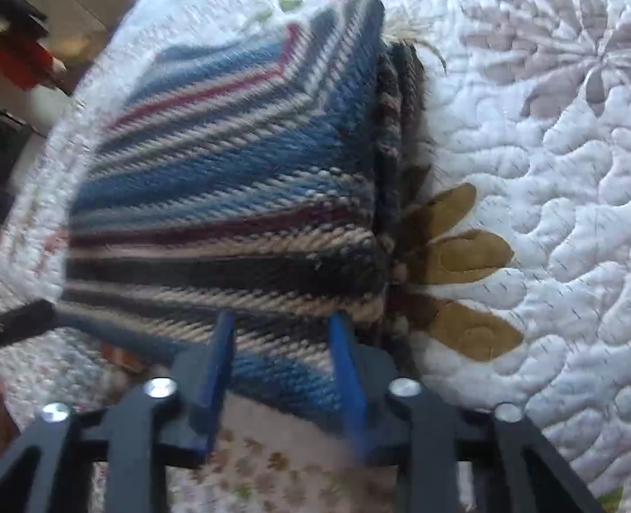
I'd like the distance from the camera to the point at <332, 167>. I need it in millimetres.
Around 149 mm

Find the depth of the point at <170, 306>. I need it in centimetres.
Around 18.0 cm

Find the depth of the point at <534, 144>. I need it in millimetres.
Around 178 mm

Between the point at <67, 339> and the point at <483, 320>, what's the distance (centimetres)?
Around 40.7 cm

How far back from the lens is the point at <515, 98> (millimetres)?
Around 188 mm

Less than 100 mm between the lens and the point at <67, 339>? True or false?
False

